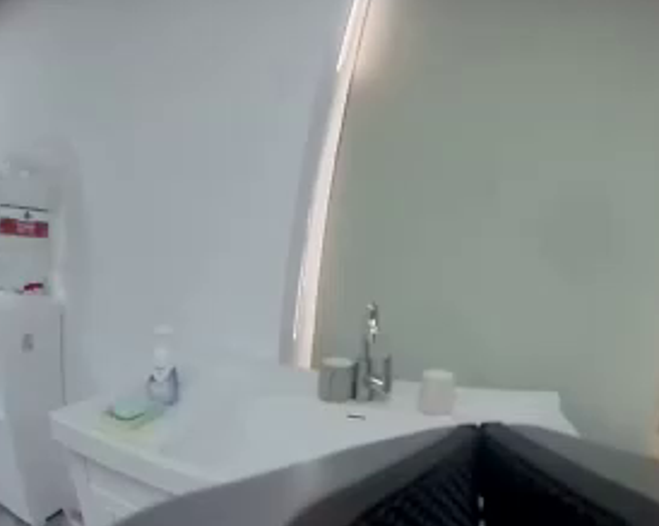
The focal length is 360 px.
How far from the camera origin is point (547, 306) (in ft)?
3.00

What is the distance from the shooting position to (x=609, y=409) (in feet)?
2.72

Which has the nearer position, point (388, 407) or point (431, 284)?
point (388, 407)

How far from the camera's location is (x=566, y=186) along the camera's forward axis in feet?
2.98

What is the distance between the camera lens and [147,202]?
1.21 m

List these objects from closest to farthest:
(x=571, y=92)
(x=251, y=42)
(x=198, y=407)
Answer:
(x=198, y=407) → (x=571, y=92) → (x=251, y=42)

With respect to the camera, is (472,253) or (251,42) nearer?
(472,253)

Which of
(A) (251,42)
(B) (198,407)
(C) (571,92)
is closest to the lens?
(B) (198,407)

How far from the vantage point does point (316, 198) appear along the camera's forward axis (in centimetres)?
113.7

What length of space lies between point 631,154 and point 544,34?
0.52 meters

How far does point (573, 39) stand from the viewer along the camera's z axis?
2.997 feet

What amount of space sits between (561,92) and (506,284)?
2.181ft

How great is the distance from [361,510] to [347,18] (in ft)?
4.39

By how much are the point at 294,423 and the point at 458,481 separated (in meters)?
0.73

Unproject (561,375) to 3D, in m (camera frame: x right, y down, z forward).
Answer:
(0.657, 0.350, 0.889)

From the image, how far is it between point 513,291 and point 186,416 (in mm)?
879

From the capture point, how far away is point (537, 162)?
37.16 inches

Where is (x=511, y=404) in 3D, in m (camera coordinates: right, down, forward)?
(0.435, 0.370, 0.801)

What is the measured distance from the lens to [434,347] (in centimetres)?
102.4

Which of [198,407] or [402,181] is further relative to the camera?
[402,181]

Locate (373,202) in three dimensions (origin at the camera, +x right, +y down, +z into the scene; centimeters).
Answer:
(13.0, -18.4, 111.0)

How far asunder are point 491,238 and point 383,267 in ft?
1.10

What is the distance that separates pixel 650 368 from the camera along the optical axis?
78.7 cm
